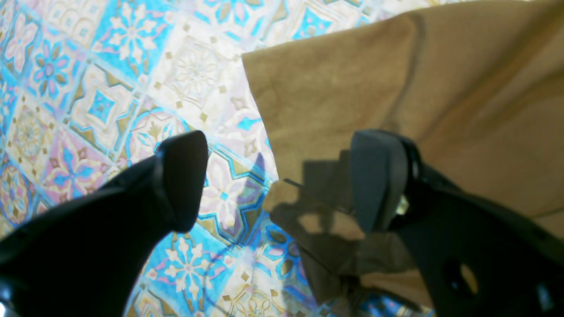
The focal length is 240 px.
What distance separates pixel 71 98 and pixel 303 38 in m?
0.288

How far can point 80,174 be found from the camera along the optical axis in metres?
0.286

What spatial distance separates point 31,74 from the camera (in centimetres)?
30.3

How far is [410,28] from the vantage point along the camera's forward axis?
7.54 inches

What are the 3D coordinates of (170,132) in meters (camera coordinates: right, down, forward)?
(-0.125, -0.030, 0.256)

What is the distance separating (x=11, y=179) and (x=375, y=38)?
481 millimetres

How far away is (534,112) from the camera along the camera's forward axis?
7.14 inches

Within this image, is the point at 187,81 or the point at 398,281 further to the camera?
the point at 187,81

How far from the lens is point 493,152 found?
189 mm

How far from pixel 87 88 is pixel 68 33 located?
0.076m

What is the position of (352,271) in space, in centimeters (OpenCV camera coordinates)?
(5.6, 9.6, 20.5)

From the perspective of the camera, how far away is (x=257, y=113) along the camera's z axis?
236 millimetres

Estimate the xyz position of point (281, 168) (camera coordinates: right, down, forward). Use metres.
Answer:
(-0.005, 0.008, 0.231)

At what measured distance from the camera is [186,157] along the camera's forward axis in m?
0.086

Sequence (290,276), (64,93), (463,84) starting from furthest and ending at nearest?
(64,93) > (290,276) > (463,84)

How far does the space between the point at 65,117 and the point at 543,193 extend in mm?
488

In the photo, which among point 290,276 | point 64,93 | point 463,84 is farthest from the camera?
point 64,93

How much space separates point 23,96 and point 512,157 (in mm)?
546

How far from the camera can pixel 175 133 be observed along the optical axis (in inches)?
10.01

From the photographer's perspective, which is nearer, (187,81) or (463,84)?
(463,84)

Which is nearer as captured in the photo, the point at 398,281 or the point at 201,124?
the point at 398,281

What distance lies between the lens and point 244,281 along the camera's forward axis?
0.245 m

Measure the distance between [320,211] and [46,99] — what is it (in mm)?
366
